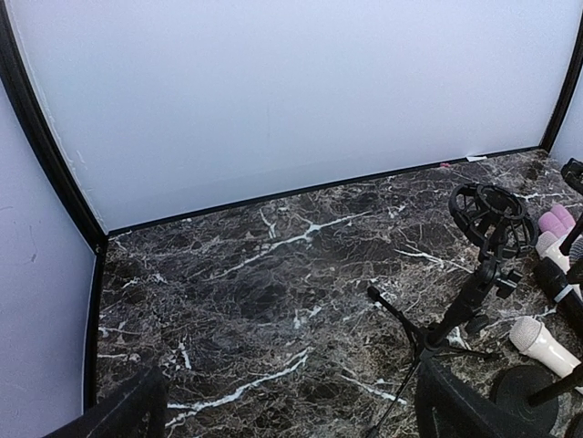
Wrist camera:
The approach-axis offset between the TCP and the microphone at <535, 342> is 0.135 m.
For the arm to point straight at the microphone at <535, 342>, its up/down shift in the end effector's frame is 0.167 m down.
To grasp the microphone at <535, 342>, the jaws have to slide right.
